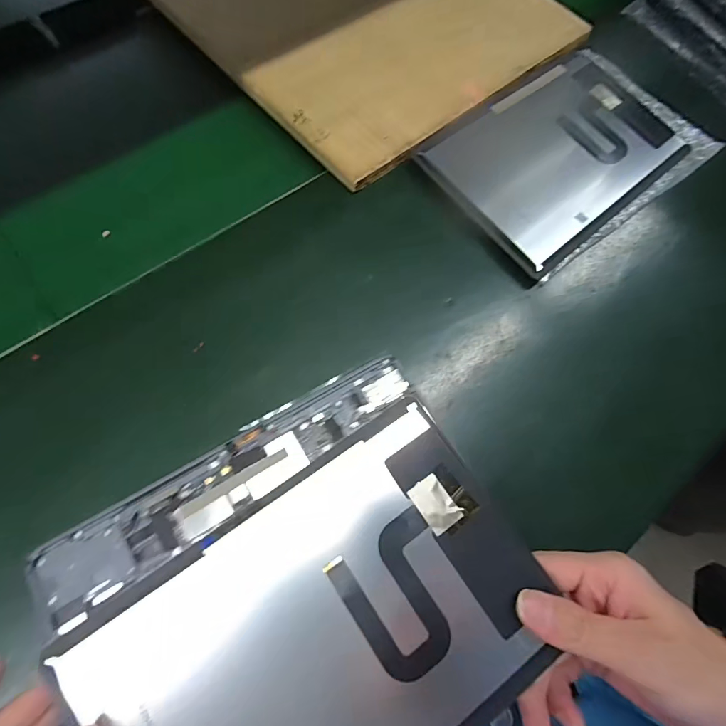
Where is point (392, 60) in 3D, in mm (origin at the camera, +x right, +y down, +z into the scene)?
(29, -297, 402)

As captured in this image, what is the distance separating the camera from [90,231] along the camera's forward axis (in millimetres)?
357

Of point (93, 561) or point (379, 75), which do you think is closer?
point (93, 561)

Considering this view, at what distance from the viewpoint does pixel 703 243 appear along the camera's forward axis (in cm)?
50.3

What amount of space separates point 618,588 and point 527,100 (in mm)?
426

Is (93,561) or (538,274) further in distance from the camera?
(538,274)

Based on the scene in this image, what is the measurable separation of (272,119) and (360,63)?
0.103 meters

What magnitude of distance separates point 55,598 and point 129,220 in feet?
0.985

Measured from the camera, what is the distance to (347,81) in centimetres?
39.4

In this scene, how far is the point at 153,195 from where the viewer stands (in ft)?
1.249

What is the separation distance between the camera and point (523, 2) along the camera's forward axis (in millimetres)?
447

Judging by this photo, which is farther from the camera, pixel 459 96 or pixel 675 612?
pixel 459 96

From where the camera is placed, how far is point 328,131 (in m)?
0.374

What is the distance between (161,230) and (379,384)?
0.840 feet

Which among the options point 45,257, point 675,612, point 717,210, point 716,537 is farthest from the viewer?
point 716,537

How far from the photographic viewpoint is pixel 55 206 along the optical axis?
358mm

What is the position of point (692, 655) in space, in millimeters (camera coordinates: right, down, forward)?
(163, 145, 202)

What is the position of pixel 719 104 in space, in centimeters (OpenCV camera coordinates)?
(39.6, -28.8, 45.4)

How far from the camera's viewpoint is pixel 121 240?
1.193 feet

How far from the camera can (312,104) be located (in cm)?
38.4

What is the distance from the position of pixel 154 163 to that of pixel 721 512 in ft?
3.689

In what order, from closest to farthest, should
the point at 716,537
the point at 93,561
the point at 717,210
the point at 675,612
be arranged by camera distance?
the point at 675,612 < the point at 93,561 < the point at 717,210 < the point at 716,537

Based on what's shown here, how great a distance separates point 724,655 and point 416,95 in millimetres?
463
